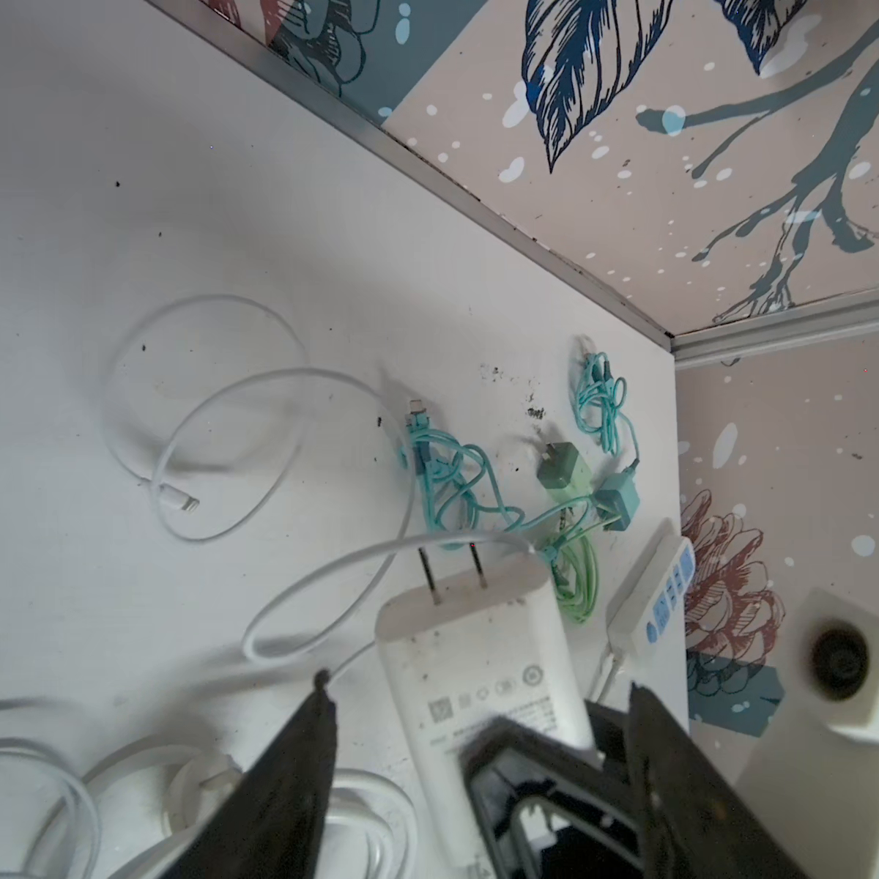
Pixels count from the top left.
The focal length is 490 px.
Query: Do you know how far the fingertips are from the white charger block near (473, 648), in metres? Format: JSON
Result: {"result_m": 0.023}
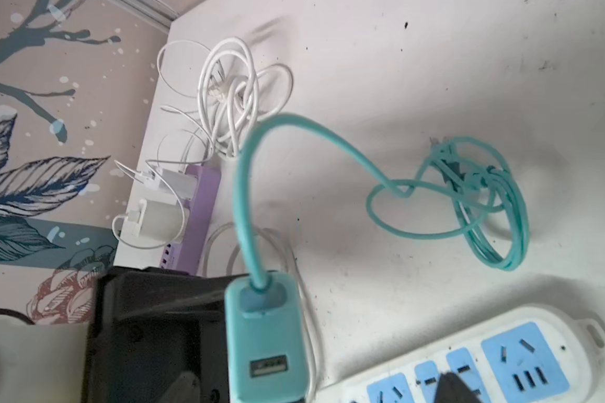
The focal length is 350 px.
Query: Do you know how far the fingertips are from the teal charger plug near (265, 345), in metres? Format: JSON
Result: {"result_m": 0.030}
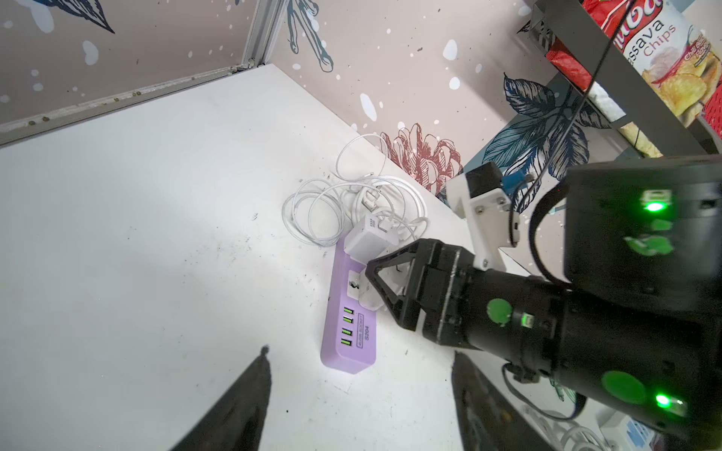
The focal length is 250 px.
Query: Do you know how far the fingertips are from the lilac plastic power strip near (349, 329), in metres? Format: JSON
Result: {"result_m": 0.180}
